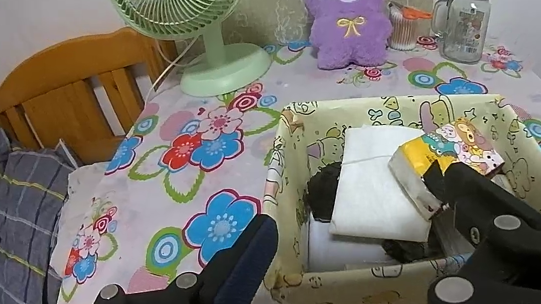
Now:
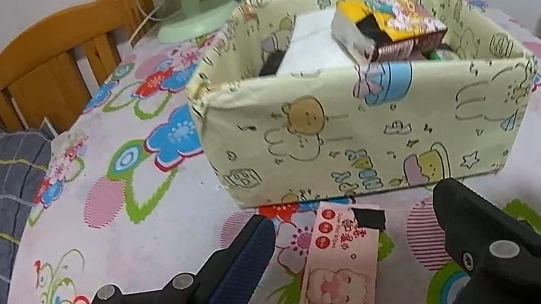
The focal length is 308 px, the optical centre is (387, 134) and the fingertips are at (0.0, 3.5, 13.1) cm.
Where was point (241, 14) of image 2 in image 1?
[286, 127]
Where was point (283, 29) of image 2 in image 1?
[330, 137]
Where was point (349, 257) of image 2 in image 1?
out of view
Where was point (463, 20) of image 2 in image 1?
[518, 147]
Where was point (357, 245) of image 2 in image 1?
out of view
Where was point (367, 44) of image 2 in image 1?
[434, 202]
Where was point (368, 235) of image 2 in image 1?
out of view
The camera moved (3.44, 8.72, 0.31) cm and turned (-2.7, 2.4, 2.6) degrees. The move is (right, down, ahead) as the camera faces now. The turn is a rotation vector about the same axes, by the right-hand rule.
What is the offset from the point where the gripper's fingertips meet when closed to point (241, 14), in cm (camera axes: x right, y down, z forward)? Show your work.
In image 1: (286, 127)
Lens distortion: too large to triangulate
Depth ≈ 21.9 cm
Right of the camera ≈ -12.1 cm
Down from the camera ≈ -9.9 cm
Offset = (right, down, depth) - fingertips = (-12.1, -9.9, 21.9) - (0.0, 3.5, 13.1) = (-12.1, -13.4, 8.8) cm
Would the fingertips close on that exact spot? no
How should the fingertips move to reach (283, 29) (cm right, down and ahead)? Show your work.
In image 1: (330, 137)
Lens distortion: too large to triangulate
Depth ≈ 25.4 cm
Right of the camera ≈ -9.4 cm
Down from the camera ≈ -9.4 cm
Offset = (right, down, depth) - fingertips = (-9.4, -9.4, 25.4) - (0.0, 3.5, 13.1) = (-9.4, -12.9, 12.3) cm
Would the fingertips close on that exact spot? no
